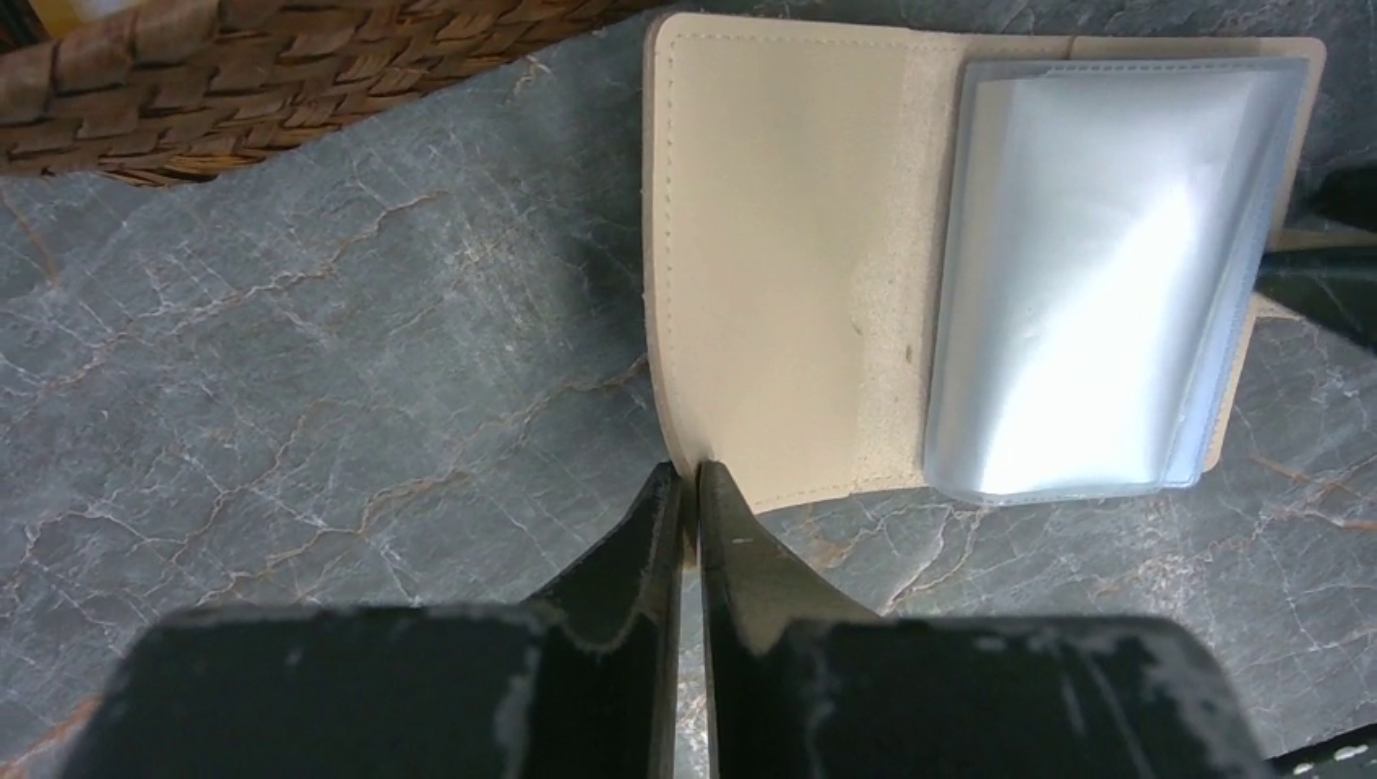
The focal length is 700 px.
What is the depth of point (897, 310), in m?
0.161
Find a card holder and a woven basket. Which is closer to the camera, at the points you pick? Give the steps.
Card holder: at (1121, 154), depth ≈ 13.9 cm
Woven basket: at (184, 88), depth ≈ 8.4 cm
Comparison: 8.4 < 13.9
Answer: woven basket
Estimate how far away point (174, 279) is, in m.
0.146
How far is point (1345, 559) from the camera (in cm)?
20.5
